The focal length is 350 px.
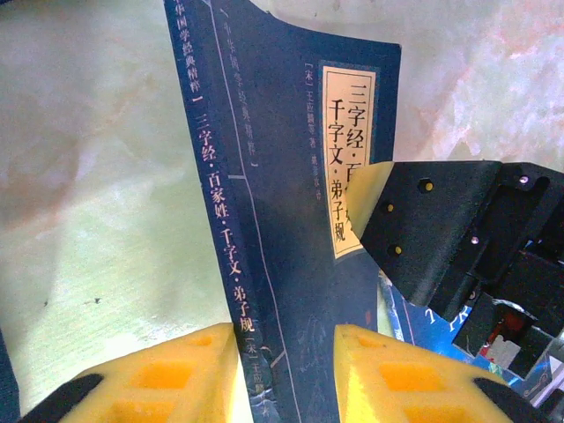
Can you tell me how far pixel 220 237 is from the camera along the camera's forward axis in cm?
9.7

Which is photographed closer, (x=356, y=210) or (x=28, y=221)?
(x=28, y=221)

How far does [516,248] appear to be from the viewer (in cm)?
11.4

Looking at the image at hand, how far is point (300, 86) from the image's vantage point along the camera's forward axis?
0.481 feet

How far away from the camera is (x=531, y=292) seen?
0.319 ft

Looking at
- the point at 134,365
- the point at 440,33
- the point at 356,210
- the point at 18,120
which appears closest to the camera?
the point at 134,365

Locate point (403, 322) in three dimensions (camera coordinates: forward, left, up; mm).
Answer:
(225, -79, -72)

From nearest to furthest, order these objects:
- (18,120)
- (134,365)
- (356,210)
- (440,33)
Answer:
(134,365) → (18,120) → (356,210) → (440,33)

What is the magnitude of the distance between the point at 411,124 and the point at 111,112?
0.16 meters

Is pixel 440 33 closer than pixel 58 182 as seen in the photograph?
No

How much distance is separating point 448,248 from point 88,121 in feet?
0.46

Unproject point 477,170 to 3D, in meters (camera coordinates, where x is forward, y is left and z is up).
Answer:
(0.117, -0.066, 0.014)

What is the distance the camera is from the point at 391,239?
0.14m

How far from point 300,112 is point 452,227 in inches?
2.95

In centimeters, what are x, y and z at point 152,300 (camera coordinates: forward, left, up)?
(14.7, 5.5, -3.8)

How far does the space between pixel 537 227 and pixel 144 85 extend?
5.79 inches

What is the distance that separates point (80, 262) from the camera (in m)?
0.13

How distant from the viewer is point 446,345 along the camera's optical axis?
25.1cm

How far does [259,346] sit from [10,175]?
0.331 feet

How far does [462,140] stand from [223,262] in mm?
205

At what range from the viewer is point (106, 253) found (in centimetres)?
13.5

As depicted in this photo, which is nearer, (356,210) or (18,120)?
(18,120)

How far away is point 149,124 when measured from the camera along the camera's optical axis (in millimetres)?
135
